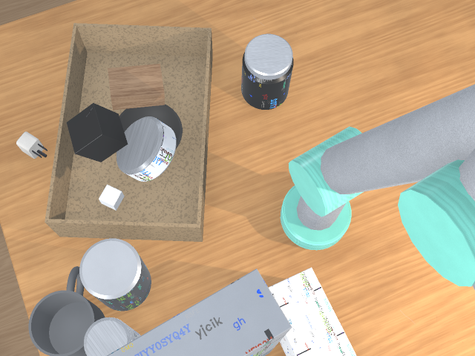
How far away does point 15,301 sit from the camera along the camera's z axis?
1.522 meters

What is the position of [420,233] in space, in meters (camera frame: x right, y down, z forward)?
(0.123, 0.038, 0.411)

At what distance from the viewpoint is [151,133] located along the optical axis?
0.805 meters

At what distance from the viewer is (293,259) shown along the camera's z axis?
2.778 feet

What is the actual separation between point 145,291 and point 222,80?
1.138 feet

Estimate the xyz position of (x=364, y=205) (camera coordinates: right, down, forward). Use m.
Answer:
(0.182, 0.040, 0.875)

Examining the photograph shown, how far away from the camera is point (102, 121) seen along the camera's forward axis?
79.9cm

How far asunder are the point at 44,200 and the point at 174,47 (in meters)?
0.298

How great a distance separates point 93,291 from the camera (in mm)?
718

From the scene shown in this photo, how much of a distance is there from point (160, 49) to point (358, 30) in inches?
12.42

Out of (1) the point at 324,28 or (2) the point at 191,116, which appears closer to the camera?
(2) the point at 191,116

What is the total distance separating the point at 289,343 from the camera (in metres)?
0.721

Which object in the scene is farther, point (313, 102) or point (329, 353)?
point (313, 102)

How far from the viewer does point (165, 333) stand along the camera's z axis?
511mm

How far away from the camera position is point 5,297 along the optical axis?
60.06 inches

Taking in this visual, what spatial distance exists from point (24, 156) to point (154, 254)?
0.806ft

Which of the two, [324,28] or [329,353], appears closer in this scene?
[329,353]
